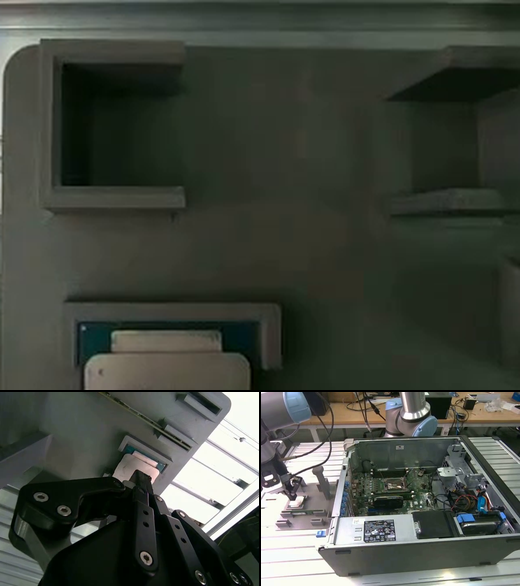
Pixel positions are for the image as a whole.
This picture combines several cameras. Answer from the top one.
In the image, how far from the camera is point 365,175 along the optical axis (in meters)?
0.204

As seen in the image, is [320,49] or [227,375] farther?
[320,49]

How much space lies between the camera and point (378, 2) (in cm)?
21.4

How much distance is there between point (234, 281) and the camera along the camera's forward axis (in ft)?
0.641

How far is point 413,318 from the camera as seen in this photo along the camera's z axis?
205 mm

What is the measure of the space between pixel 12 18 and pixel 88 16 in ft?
0.072

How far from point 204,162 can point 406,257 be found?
63 millimetres

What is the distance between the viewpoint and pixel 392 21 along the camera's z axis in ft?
0.710

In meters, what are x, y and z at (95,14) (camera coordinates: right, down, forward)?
(-0.048, -0.053, 0.198)

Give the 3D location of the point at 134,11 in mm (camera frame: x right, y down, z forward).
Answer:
(-37, -54, 200)

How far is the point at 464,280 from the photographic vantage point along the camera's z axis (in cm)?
20.9

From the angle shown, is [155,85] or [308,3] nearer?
[155,85]

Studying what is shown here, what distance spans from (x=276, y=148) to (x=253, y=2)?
0.146ft

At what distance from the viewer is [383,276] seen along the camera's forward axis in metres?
0.204

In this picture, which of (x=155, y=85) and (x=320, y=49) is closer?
(x=155, y=85)

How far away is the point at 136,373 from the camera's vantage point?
175 millimetres

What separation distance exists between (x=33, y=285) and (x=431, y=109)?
122 millimetres
